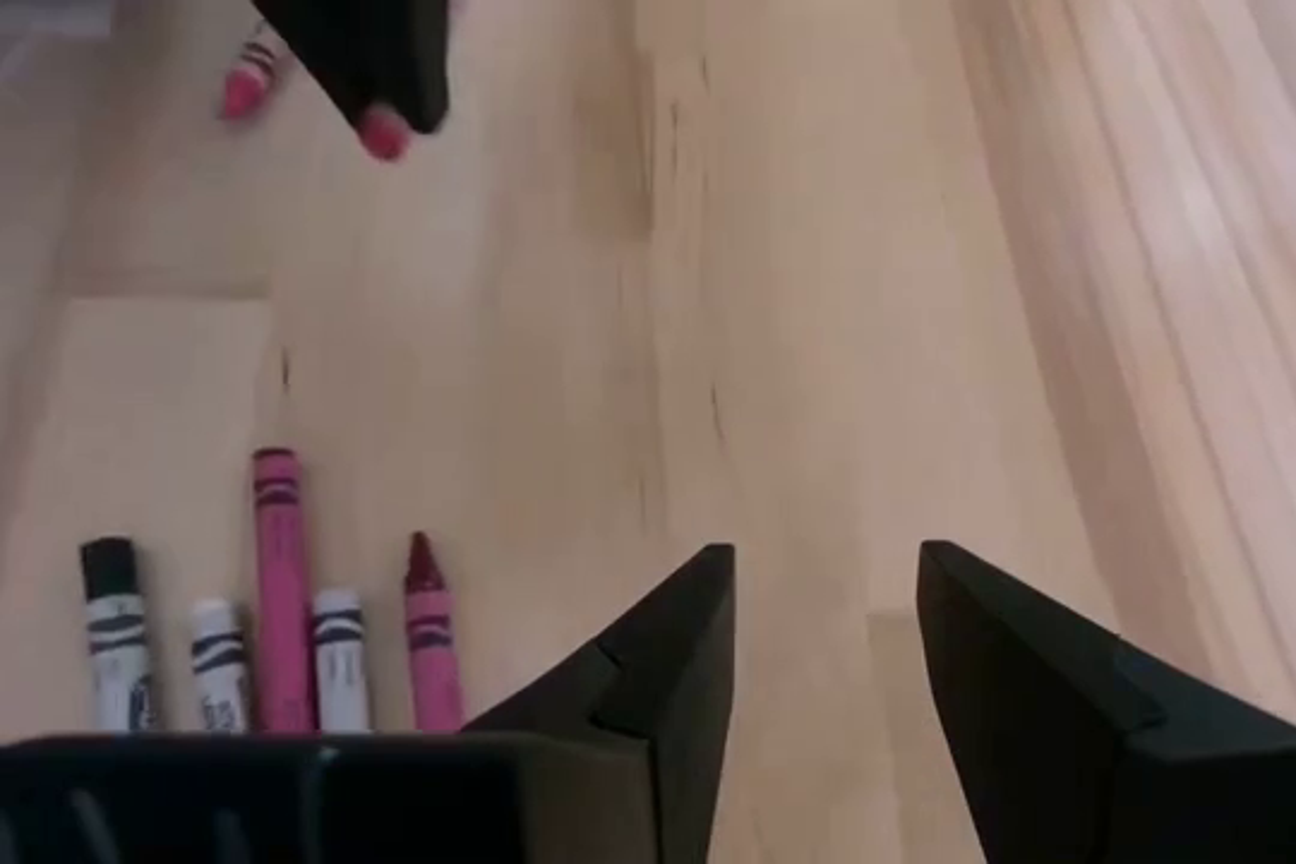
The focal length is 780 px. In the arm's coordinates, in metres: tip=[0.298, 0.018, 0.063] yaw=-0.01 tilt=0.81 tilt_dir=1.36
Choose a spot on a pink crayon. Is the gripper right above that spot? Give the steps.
Pink crayon: at (284, 670)
Going straight down, the gripper lands at: (741, 652)
Gap right in the picture ≈ -0.092 m
Gap up in the picture ≈ -0.008 m
Picture right, in the arm's axes = (cos(yaw), sin(yaw)) = (cos(-0.01), sin(-0.01)) = (1.000, -0.010)
Picture up, in the arm's axes = (-sin(yaw), cos(yaw)) = (0.010, 1.000)
Move = gap right × picture right + gap up × picture up = -0.092 × (1.000, -0.010) + (-0.008) × (0.010, 1.000) = (-0.092, -0.007) m
Target = tip + move = (0.298, 0.018) + (-0.092, -0.007) = (0.206, 0.011) m
Distance to move = √((-0.092)² + (-0.007)²) = 0.092 m
Lined up (within 0.02 m)? 0.092 ≥ 0.02, so no
